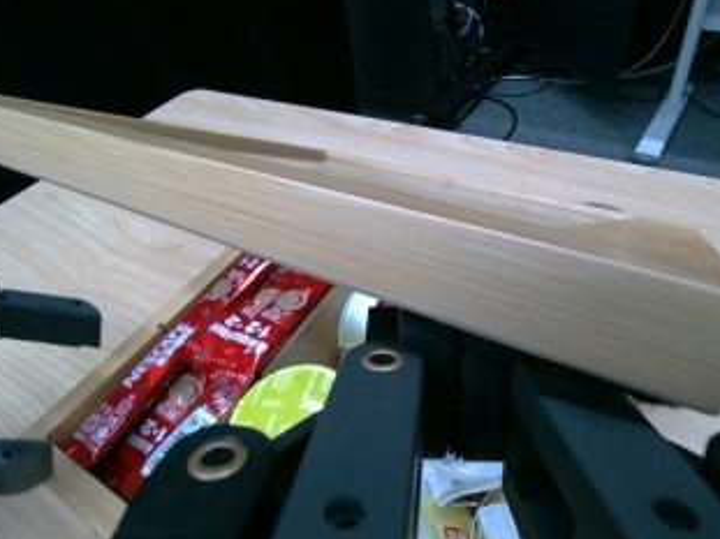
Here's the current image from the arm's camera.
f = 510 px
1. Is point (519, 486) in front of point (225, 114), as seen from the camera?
yes
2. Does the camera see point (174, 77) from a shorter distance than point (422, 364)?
no
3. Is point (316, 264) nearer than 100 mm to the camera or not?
yes
